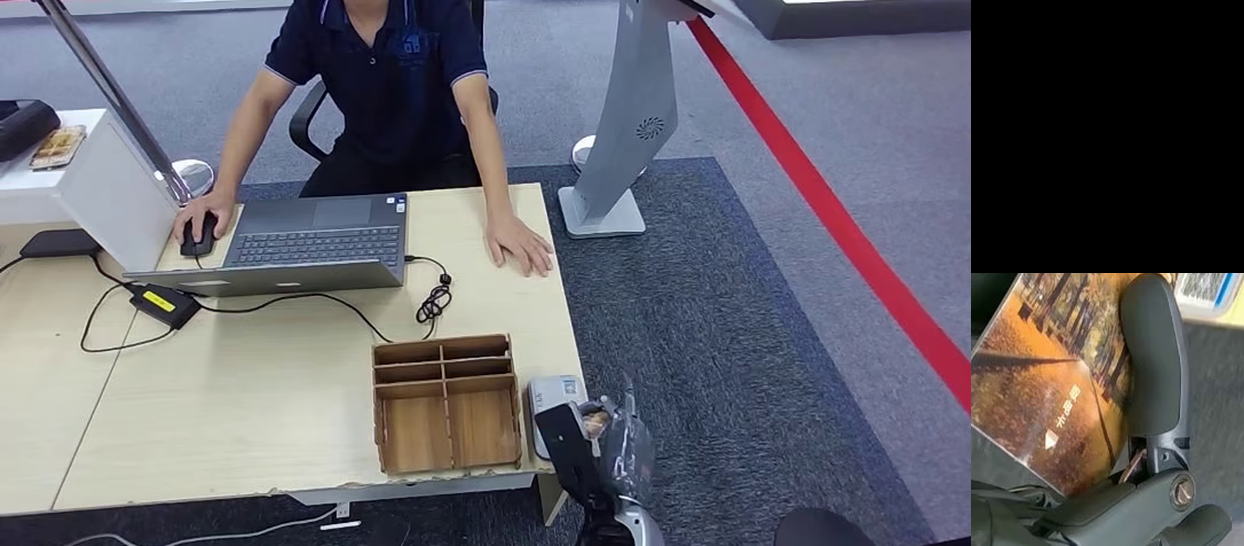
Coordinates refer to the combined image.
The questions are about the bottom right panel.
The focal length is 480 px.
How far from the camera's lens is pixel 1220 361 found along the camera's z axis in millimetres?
1291

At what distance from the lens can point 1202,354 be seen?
126.0 cm

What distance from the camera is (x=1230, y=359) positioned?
1301 mm

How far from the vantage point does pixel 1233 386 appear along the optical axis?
1369mm

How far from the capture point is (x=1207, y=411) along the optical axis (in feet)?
4.62
